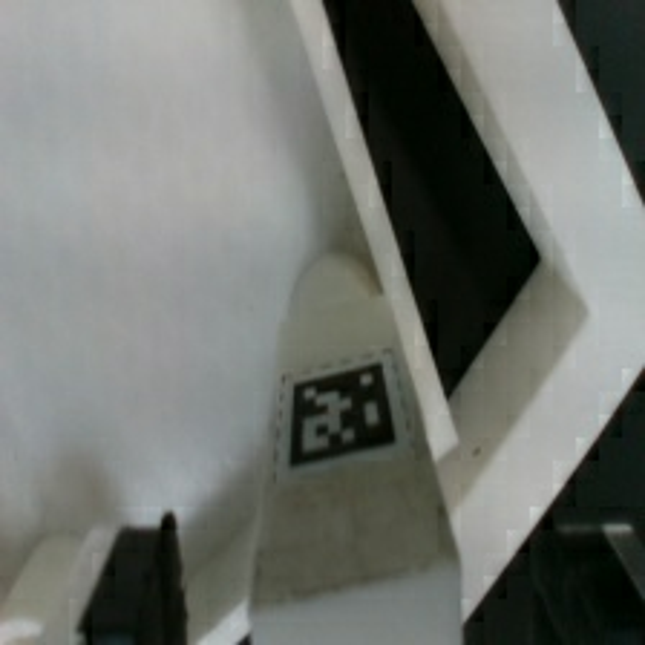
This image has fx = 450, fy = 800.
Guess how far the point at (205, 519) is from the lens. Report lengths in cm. 16.3 cm
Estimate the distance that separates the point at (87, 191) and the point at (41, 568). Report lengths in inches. 3.0 in
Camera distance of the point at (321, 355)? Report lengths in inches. 4.3 in
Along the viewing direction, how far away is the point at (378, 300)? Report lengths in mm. 120 mm
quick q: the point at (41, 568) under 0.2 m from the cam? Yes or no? yes
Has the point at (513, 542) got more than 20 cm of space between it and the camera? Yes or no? no
